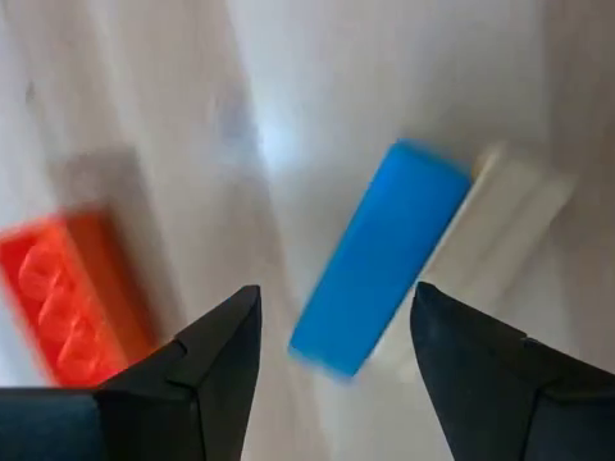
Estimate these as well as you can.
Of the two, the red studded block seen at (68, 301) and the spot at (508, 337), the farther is the red studded block seen at (68, 301).
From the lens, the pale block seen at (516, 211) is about 13.1 centimetres away.
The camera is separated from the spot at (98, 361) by 14.1 centimetres.
